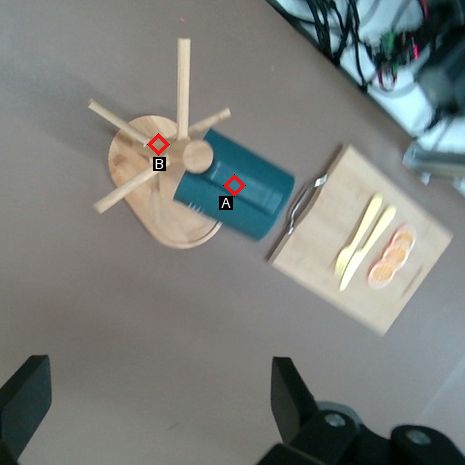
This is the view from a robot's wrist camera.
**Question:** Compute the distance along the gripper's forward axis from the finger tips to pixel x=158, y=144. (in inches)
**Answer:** About 8.6 inches, forward only.

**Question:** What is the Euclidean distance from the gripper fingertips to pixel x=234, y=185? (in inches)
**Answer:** 7.7 inches in a straight line.

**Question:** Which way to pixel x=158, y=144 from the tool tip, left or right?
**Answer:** Pixel x=158, y=144? left.

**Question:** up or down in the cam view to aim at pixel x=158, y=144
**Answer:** Looks like up.

